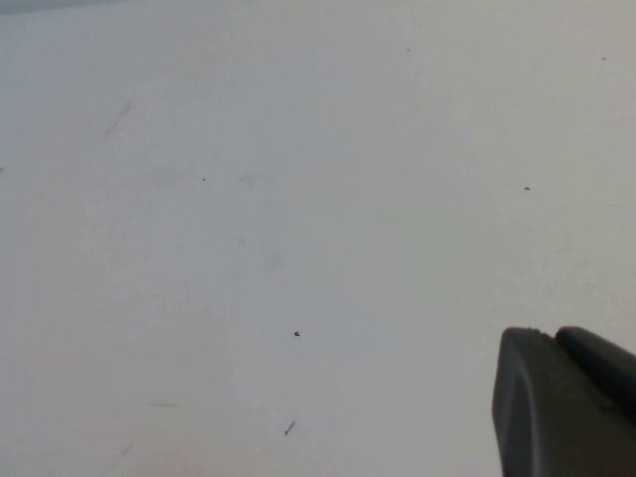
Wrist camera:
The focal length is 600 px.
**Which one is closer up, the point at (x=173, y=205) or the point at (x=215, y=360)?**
the point at (x=215, y=360)

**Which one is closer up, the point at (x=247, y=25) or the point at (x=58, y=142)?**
the point at (x=58, y=142)

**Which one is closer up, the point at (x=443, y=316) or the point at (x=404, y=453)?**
the point at (x=404, y=453)

